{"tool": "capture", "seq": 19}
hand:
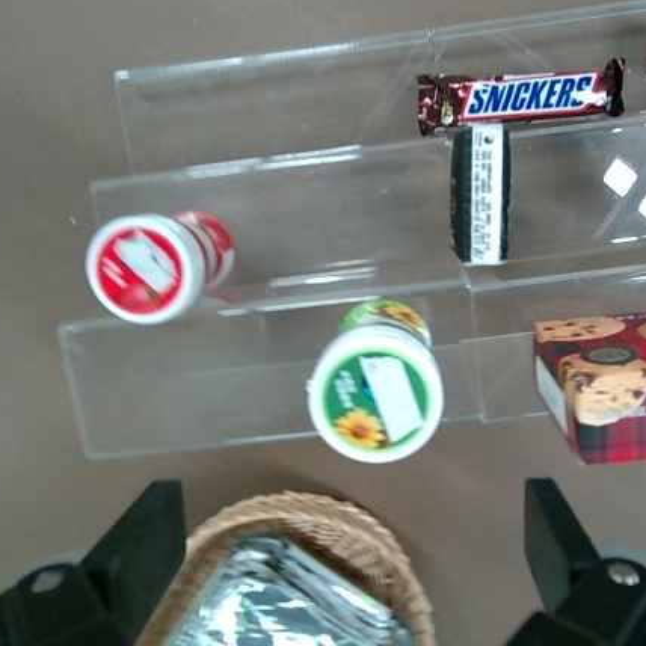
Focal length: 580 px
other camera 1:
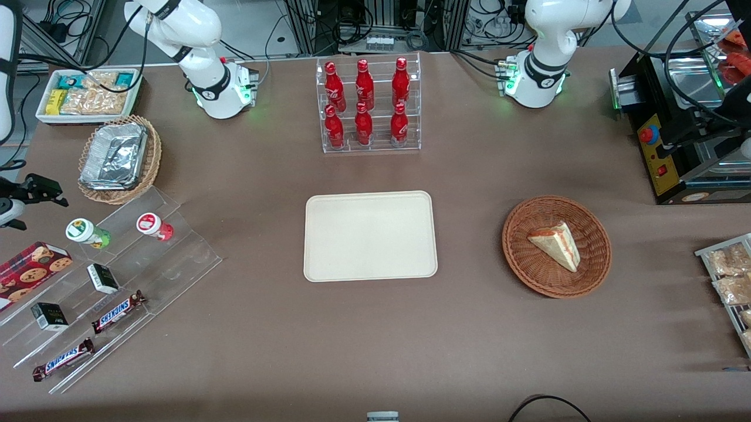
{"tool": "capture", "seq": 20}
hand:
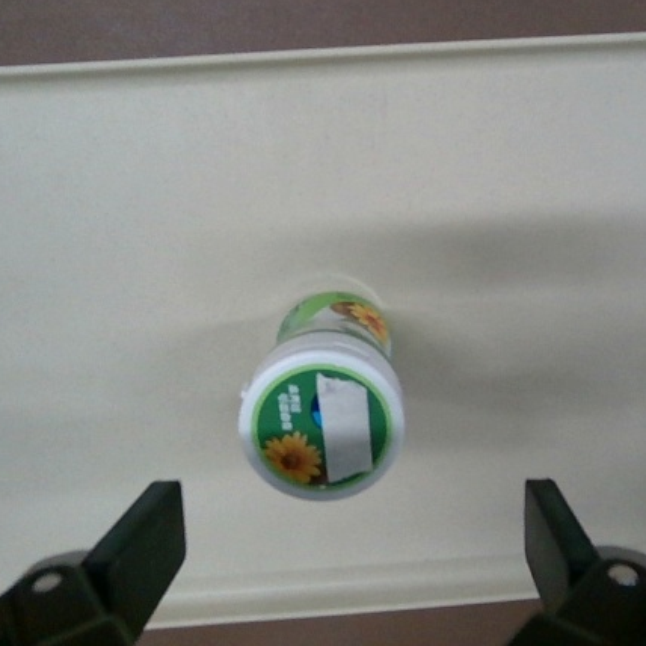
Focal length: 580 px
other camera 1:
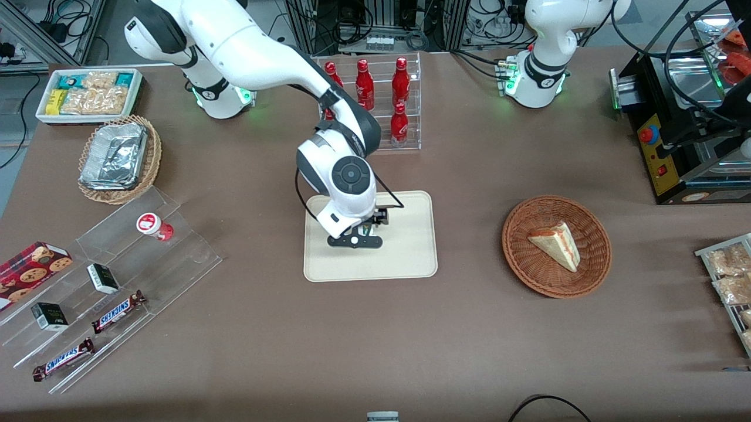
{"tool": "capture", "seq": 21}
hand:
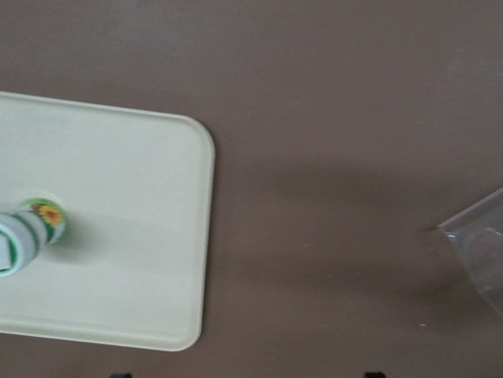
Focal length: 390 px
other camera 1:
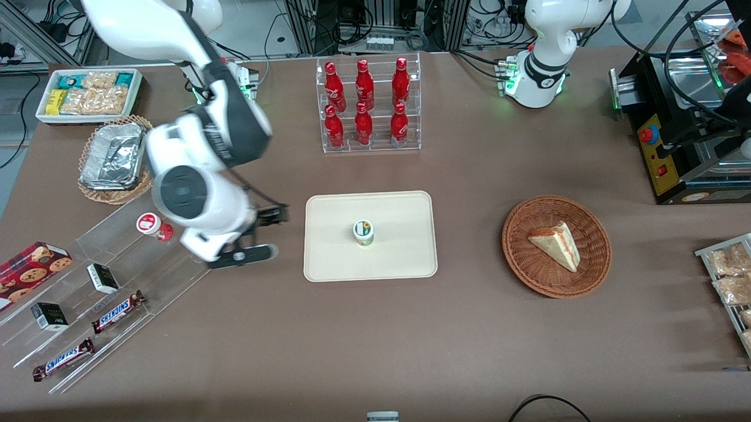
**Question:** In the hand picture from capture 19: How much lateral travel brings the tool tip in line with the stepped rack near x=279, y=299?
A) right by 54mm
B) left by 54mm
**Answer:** B)

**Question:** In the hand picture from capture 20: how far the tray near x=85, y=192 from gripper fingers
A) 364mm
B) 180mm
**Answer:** B)

